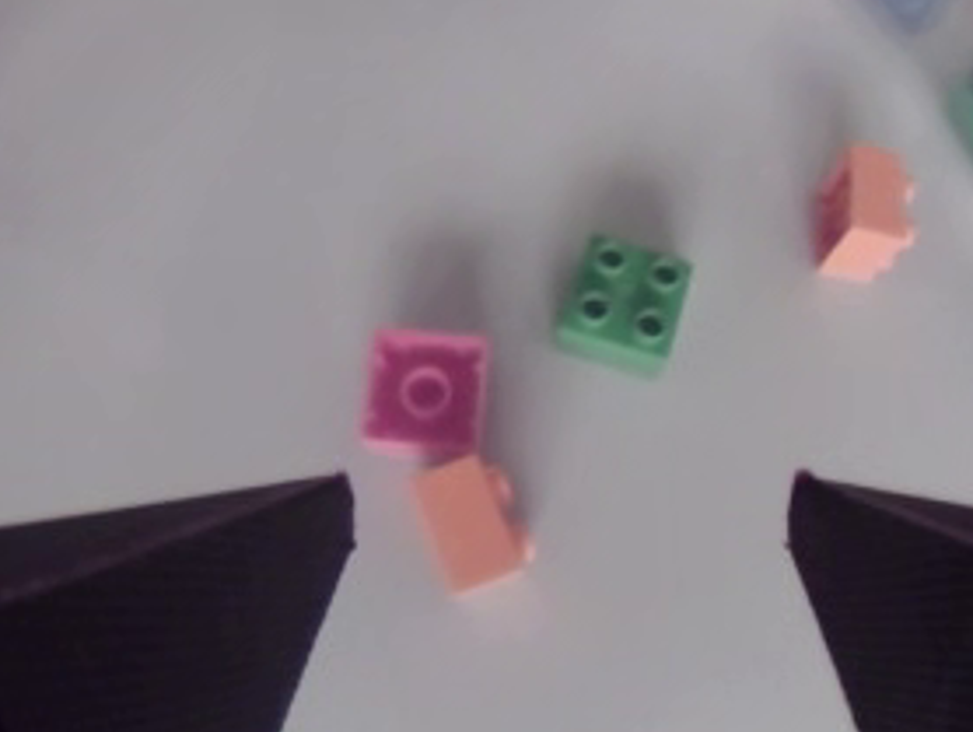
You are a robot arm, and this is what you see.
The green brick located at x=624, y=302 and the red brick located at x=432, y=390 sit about 59 mm from each other.
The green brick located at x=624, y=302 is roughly 32 mm across.
